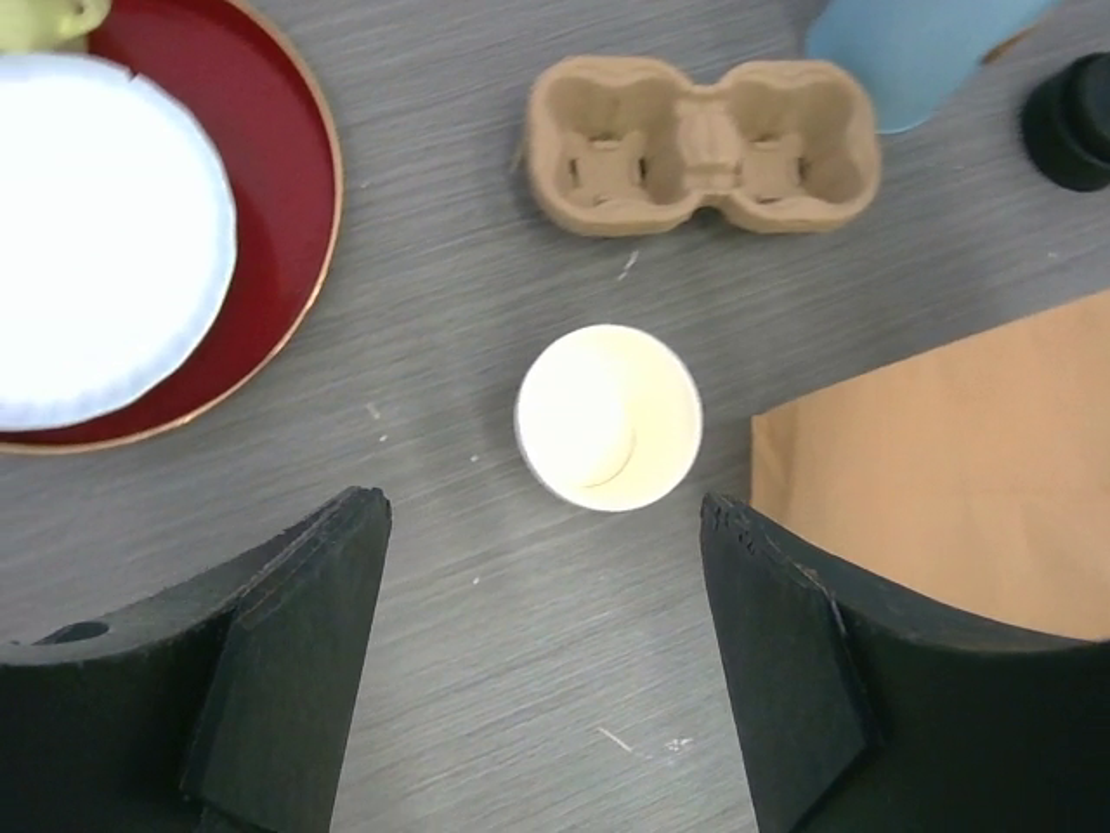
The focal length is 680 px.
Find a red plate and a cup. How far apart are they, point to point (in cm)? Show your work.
Red plate: at (221, 59), depth ≈ 42.0 cm
Cup: at (607, 403), depth ≈ 40.6 cm
Difference in the image plane ≈ 32.2 cm
Depth difference = 42.0 - 40.6 = 1.4 cm
Distance = √(difference in the image plane² + depth difference²) = √(32.2² + 1.4²) = 32.2 cm
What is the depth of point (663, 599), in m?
0.418
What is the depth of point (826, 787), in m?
0.083
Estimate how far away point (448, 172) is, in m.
0.438
